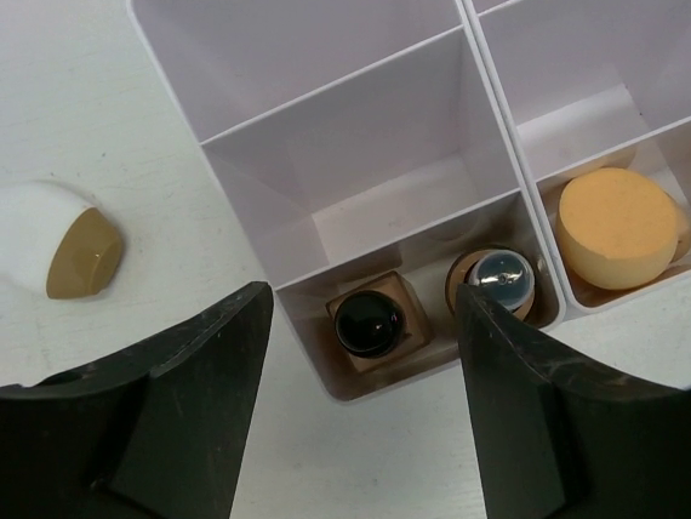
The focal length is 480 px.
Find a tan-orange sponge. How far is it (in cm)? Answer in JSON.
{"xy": [616, 226], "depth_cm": 16.1}
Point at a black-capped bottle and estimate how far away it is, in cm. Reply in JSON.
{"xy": [367, 325], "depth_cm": 15.3}
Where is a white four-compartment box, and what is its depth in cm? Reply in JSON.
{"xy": [302, 55], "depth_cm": 19.7}
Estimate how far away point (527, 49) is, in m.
0.173
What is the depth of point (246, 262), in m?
0.269
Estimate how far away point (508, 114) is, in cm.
15.1
